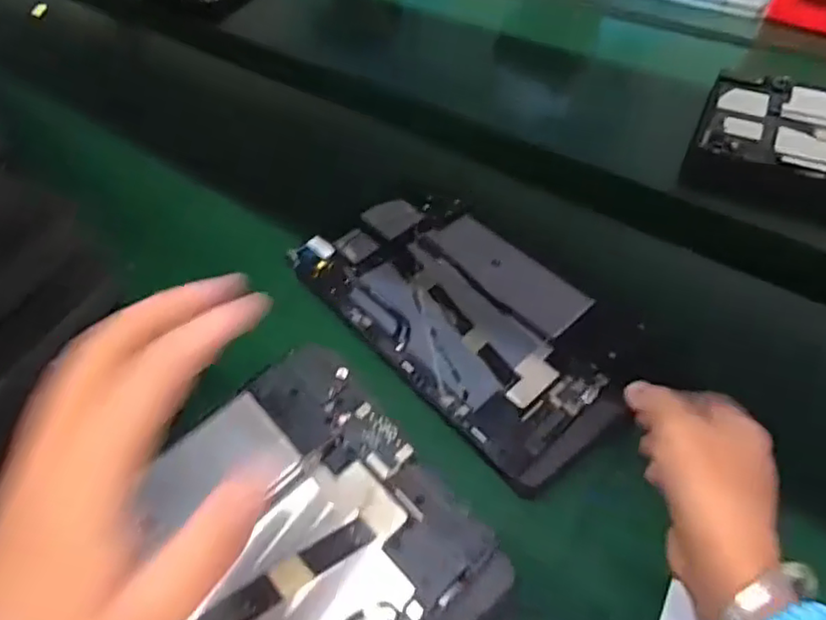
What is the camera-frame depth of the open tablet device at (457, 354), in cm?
45.6
